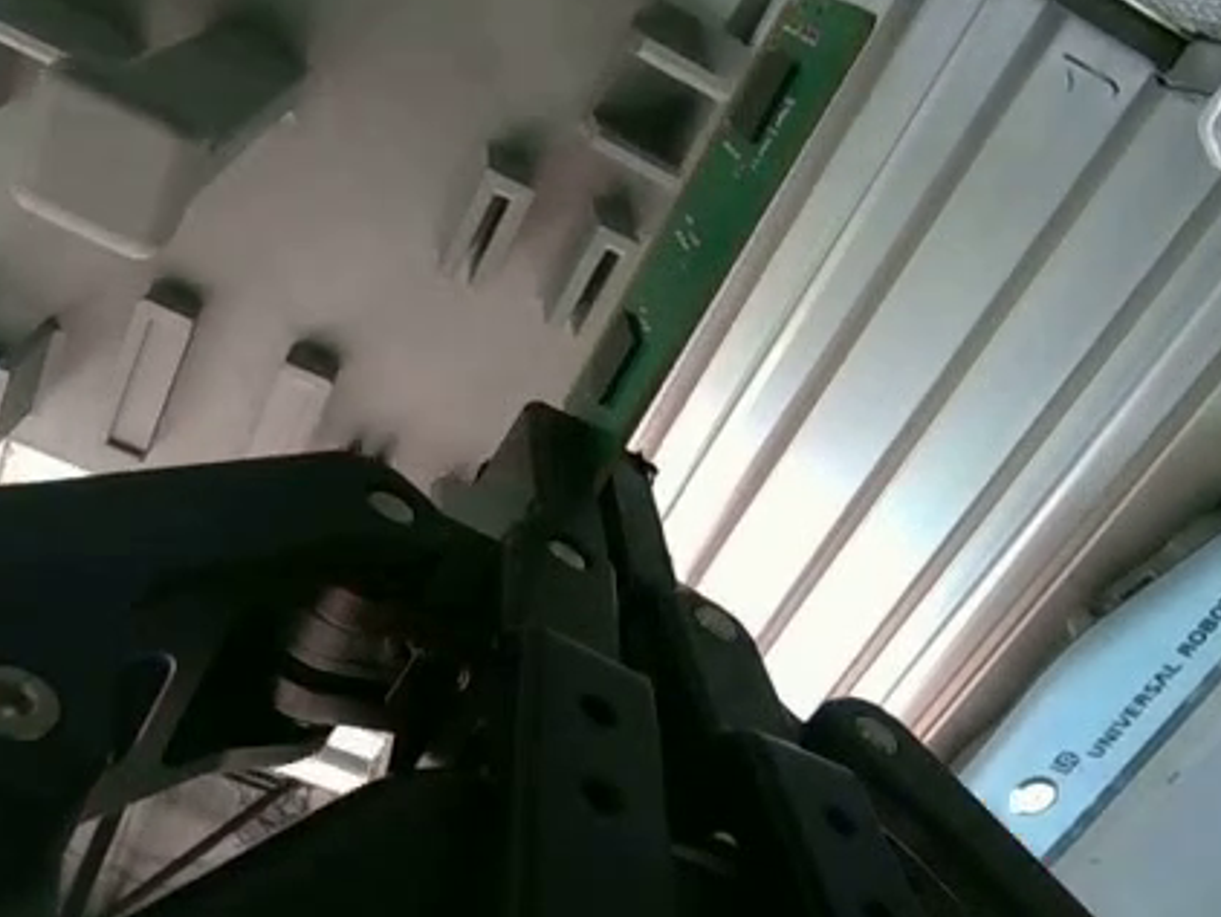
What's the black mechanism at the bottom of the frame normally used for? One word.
Gripping
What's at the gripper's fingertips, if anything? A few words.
The end of a green circuit board
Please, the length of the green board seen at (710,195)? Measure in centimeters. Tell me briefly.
Maybe 6.2 cm.
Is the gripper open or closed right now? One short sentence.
The gripper looks closed, with its fingertips together or nearly so.
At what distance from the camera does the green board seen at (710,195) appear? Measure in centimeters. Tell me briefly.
It's 15.7 cm away.
